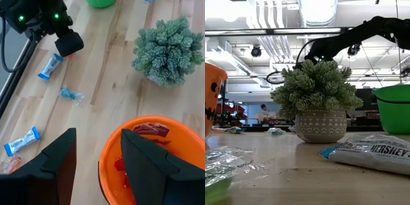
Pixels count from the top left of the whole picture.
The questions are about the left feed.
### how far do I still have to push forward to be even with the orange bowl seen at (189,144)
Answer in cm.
15.7 centimetres

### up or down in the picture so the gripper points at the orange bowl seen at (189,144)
down

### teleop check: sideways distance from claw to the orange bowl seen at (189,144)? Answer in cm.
right by 16.0 centimetres

